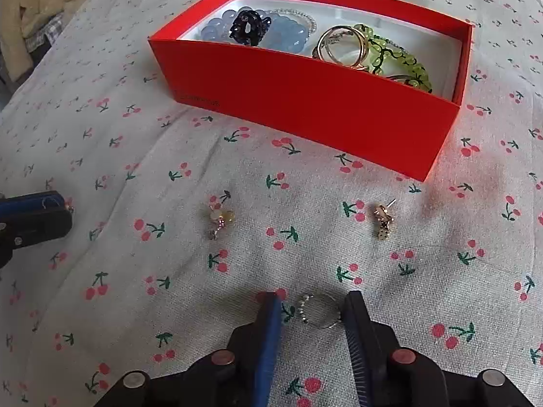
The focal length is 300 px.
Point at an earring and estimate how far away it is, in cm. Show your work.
Pixel: (383, 217)
Edge pixels: (381, 240), (385, 205)
Apparent span = sqrt((385 - 381)**2 + (240 - 205)**2) = 35 px
True span ~ 1.7 cm
Distance from the camera = focal length * true span / apparent span = 300 * 1.7 / 35 = 14.6 cm
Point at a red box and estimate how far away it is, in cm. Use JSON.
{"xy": [389, 123], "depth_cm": 12.6}
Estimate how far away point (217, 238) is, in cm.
13.3
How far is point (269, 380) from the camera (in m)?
0.08
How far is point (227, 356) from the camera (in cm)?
7.6
